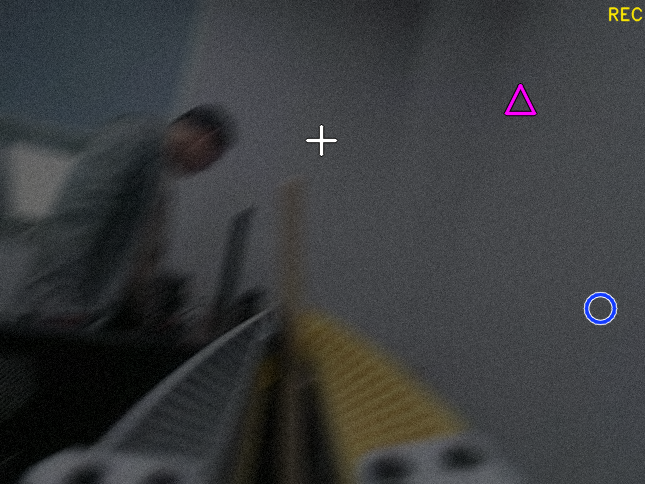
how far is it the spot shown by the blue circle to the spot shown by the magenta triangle The actual distance between the spot shown by the blue circle and the spot shown by the magenta triangle is close to 2.0 feet.
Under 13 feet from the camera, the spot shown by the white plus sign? yes
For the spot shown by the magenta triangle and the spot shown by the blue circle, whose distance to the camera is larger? Out of the spot shown by the magenta triangle and the spot shown by the blue circle, the one further from the camera is the spot shown by the magenta triangle.
